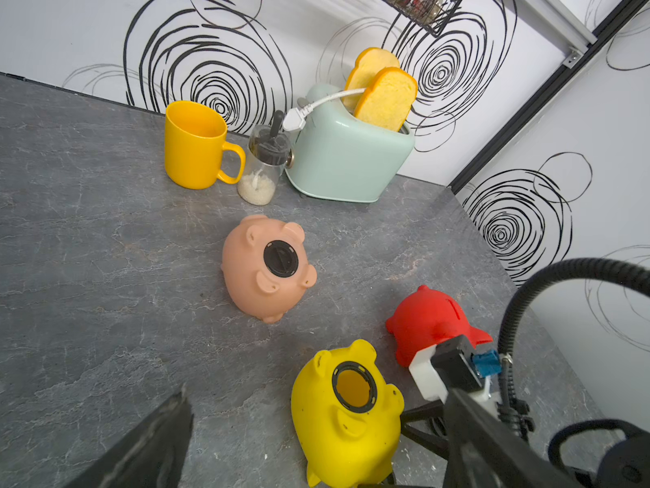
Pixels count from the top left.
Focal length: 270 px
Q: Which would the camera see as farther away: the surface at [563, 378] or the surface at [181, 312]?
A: The surface at [563, 378].
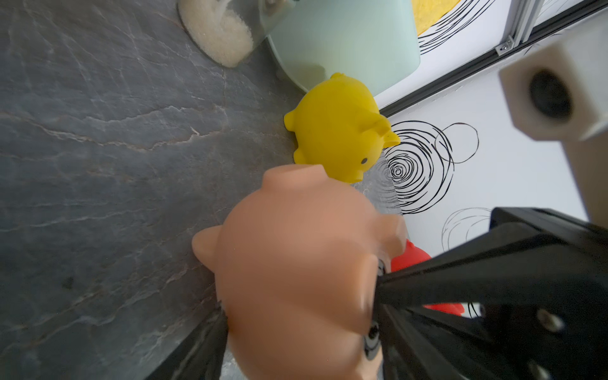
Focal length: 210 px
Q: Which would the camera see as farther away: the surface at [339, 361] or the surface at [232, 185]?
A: The surface at [232, 185].
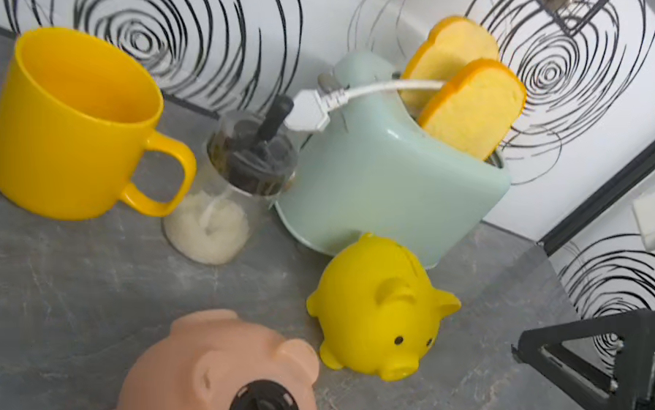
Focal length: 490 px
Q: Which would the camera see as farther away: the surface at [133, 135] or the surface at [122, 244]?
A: The surface at [122, 244].
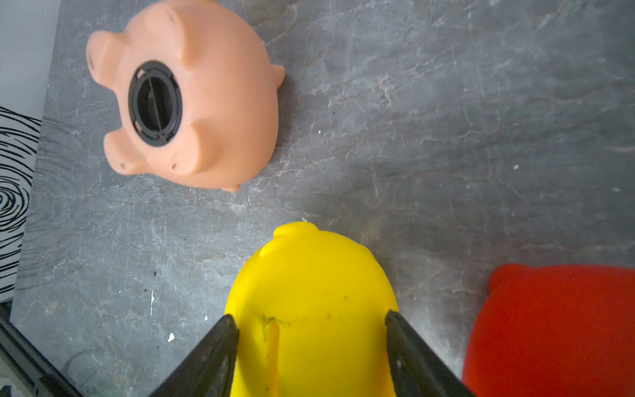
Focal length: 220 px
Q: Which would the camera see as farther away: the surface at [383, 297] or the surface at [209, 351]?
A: The surface at [383, 297].
